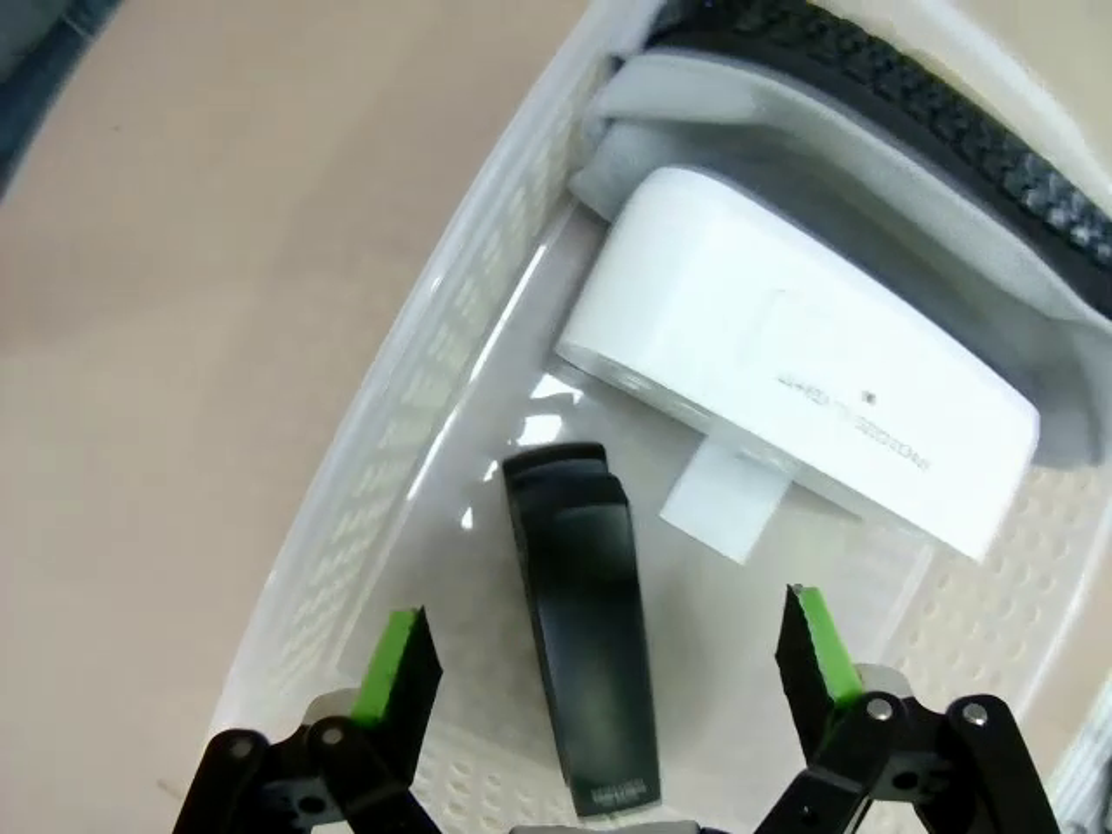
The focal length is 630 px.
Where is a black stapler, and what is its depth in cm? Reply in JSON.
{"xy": [586, 652], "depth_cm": 16.6}
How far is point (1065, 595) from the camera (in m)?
0.148
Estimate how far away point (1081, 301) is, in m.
0.111
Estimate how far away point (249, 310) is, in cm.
19.4
